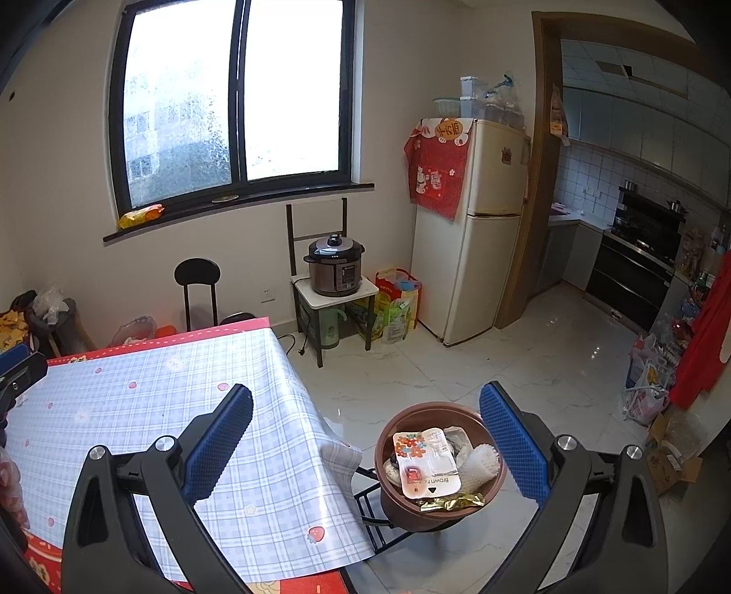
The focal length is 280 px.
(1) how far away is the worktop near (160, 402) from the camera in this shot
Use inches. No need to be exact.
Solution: ~19 inches
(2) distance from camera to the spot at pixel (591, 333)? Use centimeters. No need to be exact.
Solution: ~185 centimeters
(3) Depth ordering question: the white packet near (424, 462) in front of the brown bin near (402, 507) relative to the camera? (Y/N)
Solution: N
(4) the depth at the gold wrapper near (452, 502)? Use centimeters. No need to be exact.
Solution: ~36 centimeters
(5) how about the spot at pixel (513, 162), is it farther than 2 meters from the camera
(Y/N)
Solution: N
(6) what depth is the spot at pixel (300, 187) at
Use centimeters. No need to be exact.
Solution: ~151 centimeters
